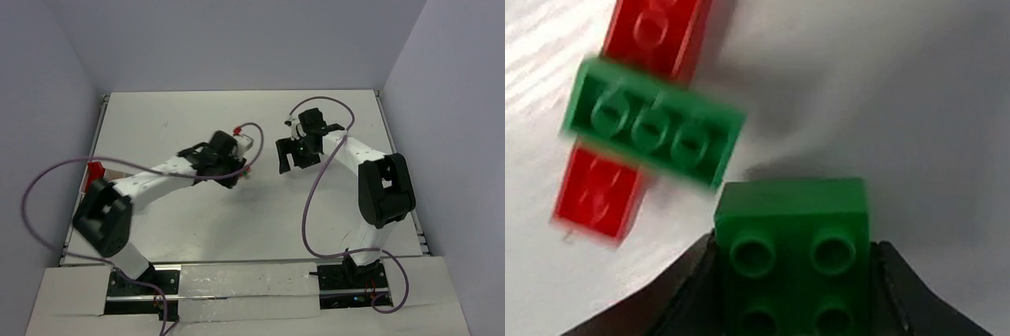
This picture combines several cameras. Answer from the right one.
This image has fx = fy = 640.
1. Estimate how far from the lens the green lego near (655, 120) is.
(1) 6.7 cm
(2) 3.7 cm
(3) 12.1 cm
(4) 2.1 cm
3
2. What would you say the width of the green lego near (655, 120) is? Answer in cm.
1.7 cm
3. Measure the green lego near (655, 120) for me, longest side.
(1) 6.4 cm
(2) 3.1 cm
2
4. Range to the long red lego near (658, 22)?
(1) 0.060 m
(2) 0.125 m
2
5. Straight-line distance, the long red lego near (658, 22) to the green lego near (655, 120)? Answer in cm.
2.0 cm
